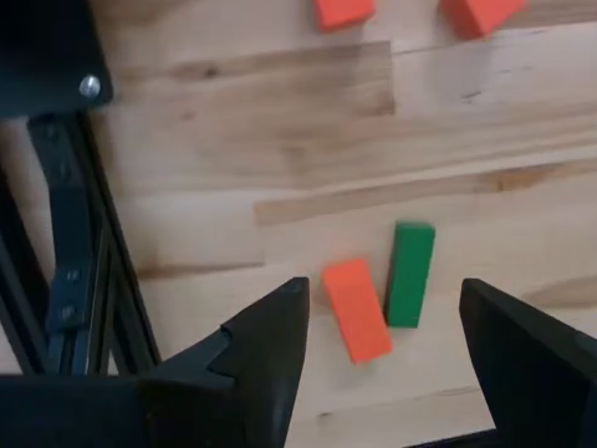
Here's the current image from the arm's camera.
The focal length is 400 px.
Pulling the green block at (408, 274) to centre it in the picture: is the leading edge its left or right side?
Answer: Left
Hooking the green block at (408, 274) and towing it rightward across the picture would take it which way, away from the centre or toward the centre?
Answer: Away from the centre
